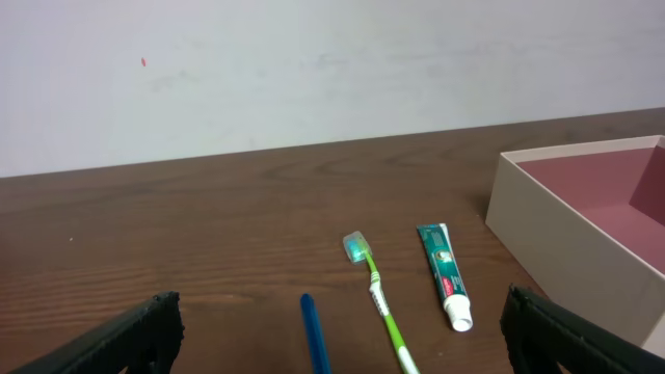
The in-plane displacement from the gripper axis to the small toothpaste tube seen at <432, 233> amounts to 10.5 cm to the right and 13.3 cm down.
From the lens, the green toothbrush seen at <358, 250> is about 35.6 cm away.
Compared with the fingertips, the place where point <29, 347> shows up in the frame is lower.
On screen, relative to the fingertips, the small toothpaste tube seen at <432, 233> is higher.
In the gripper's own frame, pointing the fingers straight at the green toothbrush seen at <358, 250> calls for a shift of 2.5 cm to the right and 14.4 cm down.
